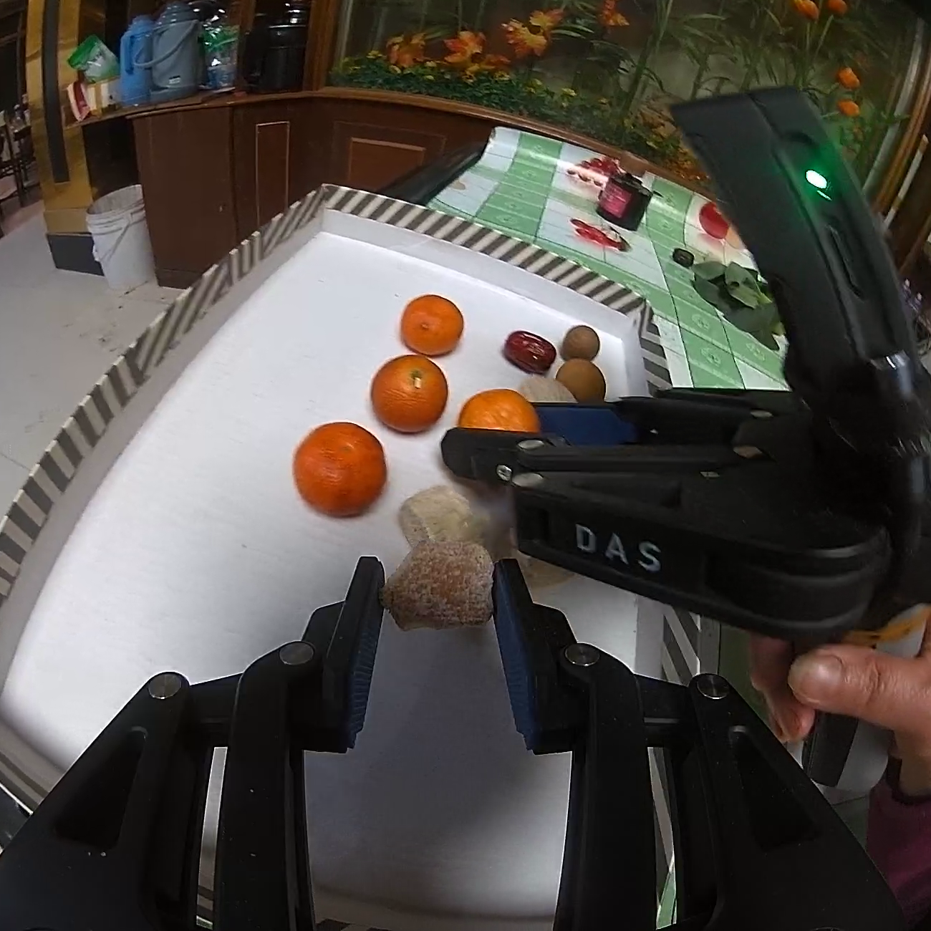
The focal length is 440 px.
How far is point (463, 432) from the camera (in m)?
0.158
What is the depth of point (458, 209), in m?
0.357
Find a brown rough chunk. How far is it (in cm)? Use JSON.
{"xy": [442, 586], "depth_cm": 11.1}
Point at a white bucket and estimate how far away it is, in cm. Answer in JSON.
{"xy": [117, 218], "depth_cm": 111.1}
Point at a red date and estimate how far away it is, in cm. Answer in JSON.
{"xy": [526, 350], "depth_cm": 21.7}
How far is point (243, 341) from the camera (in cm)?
19.2
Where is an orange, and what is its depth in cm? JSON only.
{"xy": [339, 463], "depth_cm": 14.1}
